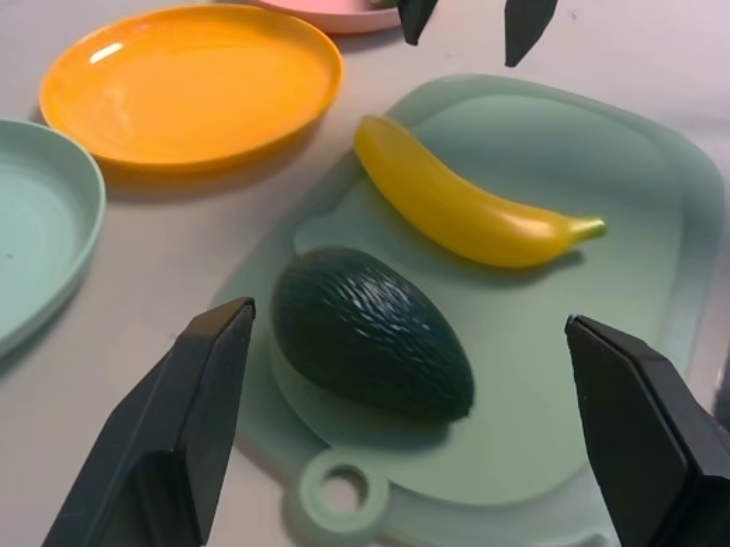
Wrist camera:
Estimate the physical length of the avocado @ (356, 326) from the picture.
It's about 8.7 cm long.

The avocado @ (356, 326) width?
Approximately 5.1 cm.

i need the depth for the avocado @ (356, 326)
About 20.4 cm.

